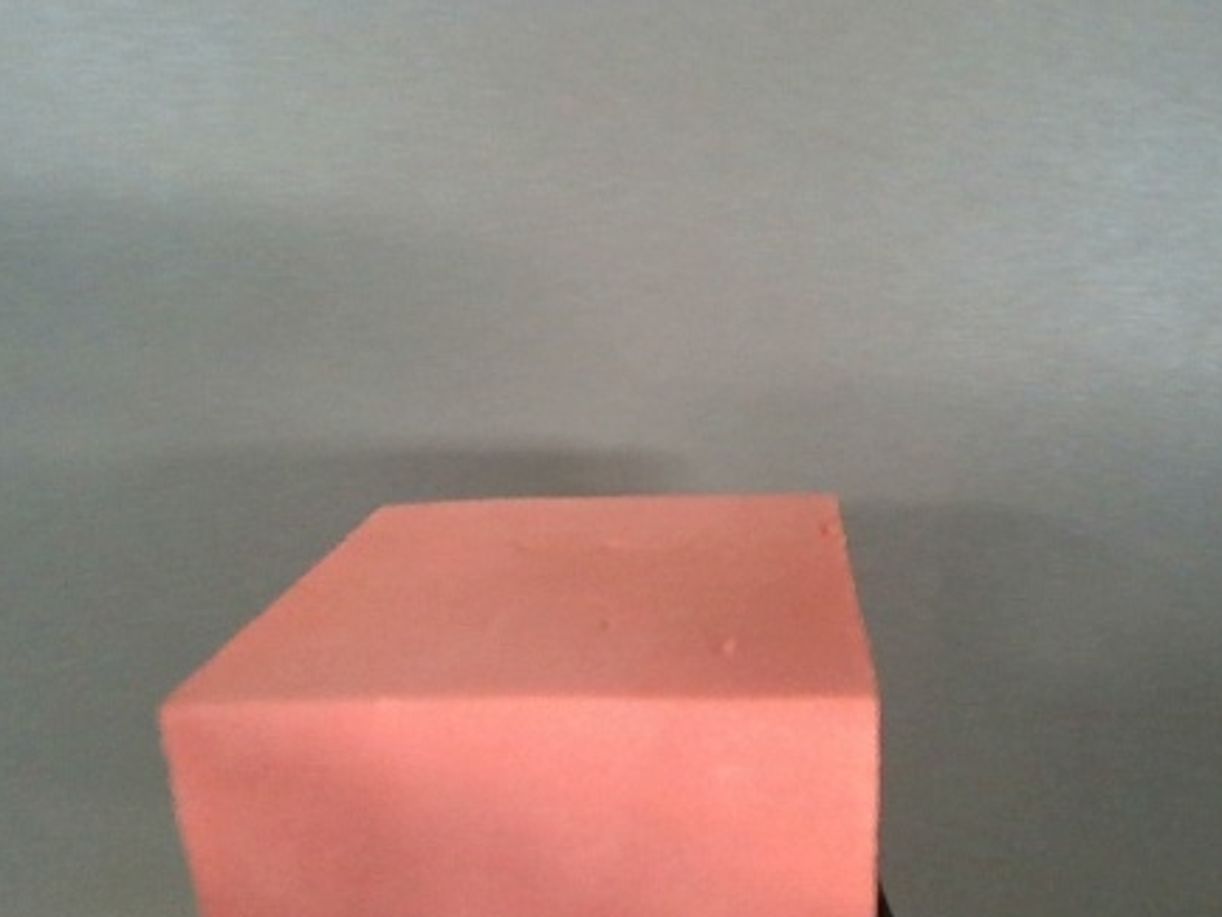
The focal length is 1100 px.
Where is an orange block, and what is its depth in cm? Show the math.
Position in the image: (529, 782)
Edges: (182, 829), (876, 829)
Size in pixels = 876 − 182 = 694 px
Real size ≈ 6.2 cm
Distance from the camera = focal length × real size ÷ size in pixels = 1100 × 6.2 ÷ 694 = 9.8 cm
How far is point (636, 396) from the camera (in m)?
0.196
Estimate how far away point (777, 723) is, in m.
0.092
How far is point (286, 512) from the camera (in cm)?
20.1
